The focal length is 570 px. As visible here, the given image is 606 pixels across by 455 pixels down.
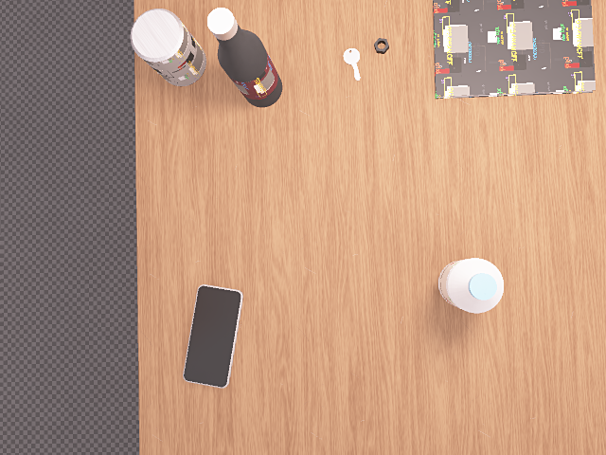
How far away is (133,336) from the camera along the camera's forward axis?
5.998 feet

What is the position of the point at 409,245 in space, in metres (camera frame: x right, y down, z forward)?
(0.152, 0.025, 0.815)

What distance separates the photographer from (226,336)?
83.2 cm

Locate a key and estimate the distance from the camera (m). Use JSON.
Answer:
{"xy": [352, 61], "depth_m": 0.844}

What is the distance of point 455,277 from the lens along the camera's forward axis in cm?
68.0

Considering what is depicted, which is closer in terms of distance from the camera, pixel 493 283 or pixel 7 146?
pixel 493 283

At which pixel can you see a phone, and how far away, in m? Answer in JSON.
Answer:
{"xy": [213, 336], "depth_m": 0.834}

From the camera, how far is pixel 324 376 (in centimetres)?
81.7

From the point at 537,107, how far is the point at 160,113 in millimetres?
555

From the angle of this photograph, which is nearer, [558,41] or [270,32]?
[558,41]

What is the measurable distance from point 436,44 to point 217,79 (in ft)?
1.078

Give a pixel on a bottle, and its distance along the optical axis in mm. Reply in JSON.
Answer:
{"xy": [472, 284], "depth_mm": 637}

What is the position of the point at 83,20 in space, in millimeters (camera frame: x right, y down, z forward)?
(-728, -688, 1936)

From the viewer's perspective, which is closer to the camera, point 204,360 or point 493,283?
point 493,283

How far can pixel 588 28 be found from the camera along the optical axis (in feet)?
2.606

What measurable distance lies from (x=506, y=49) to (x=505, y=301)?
356mm

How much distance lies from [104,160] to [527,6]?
1.450 meters

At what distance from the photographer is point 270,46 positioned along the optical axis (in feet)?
2.840

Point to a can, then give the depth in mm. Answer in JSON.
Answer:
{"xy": [168, 46], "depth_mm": 769}

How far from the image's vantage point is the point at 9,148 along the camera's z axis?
193.5cm

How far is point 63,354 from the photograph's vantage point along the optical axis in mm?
1854
